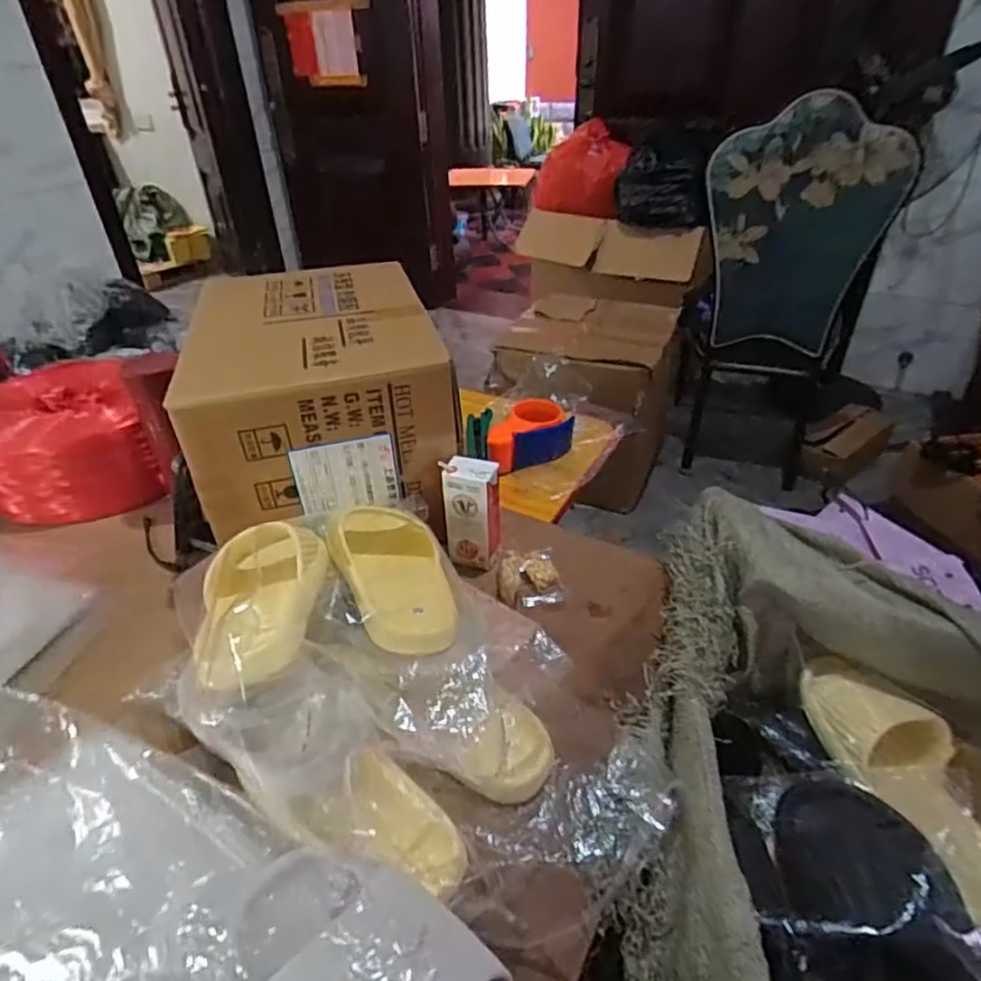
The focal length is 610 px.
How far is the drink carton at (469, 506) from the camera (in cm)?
70.7
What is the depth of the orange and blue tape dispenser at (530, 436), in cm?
93.0
